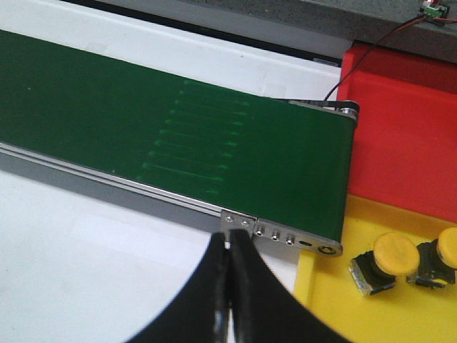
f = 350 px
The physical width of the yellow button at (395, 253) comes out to 3.8 cm.
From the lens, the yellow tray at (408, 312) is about 34.9 cm away.
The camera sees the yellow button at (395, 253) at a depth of 30.5 cm.
